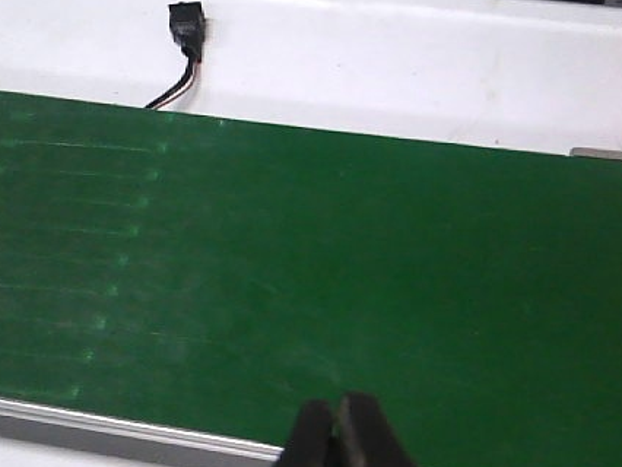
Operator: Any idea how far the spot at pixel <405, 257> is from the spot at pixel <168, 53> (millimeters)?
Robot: 245 mm
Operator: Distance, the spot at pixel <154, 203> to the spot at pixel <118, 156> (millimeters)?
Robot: 32 mm
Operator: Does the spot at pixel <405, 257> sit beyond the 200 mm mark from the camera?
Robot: yes
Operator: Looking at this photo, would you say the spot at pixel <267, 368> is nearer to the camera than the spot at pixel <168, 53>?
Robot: yes
